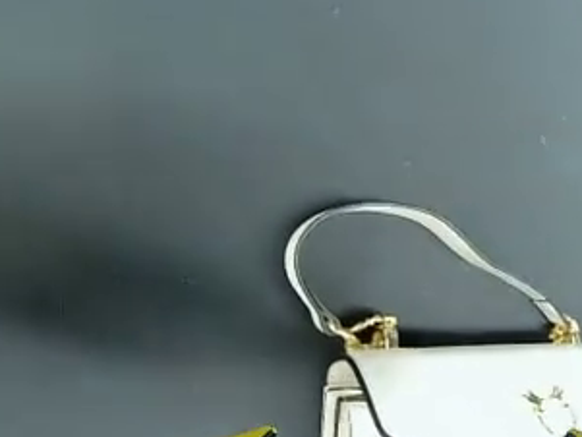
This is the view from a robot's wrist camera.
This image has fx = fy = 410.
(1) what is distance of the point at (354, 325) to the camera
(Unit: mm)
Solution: The camera is 212 millimetres from the point at (354, 325).
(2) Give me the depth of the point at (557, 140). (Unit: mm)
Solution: About 256 millimetres from the camera.
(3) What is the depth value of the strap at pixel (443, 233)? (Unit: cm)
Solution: Looks like 22.8 centimetres.
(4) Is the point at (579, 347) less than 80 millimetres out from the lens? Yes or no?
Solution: no
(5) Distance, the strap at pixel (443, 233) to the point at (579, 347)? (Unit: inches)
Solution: My estimate is 4.4 inches.
